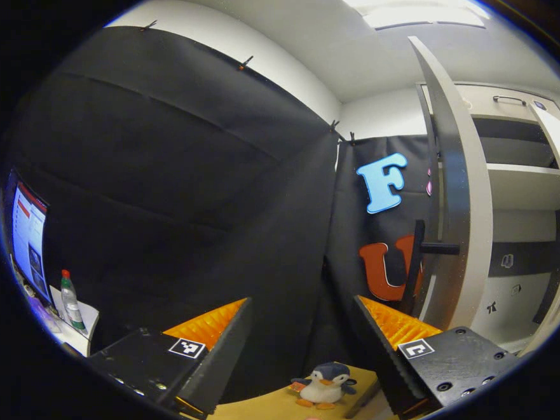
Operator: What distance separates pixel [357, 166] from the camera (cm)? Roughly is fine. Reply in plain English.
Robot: 116 centimetres from the camera.
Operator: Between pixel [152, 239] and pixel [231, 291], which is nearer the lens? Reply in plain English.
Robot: Pixel [152, 239] is closer.
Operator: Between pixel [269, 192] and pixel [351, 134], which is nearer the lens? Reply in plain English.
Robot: Pixel [269, 192].
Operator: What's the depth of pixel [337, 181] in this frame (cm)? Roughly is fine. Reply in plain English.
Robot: Roughly 115 centimetres.
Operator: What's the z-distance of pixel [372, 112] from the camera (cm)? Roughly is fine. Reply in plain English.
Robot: About 141 centimetres from the camera.
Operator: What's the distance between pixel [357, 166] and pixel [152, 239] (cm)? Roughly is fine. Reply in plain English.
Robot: It's about 113 centimetres.
